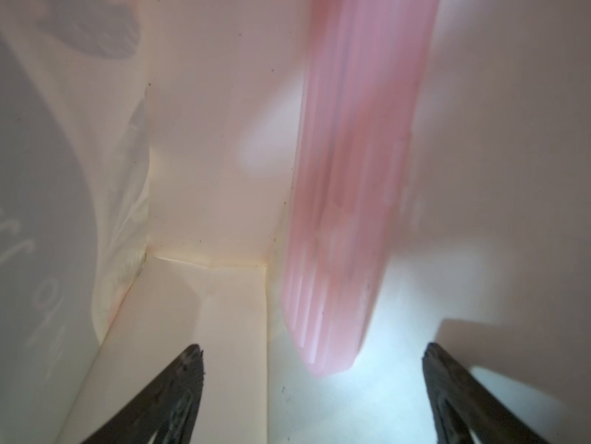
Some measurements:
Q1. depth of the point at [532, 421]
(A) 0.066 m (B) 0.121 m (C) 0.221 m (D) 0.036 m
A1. A

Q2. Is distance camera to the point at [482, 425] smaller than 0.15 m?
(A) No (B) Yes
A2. B

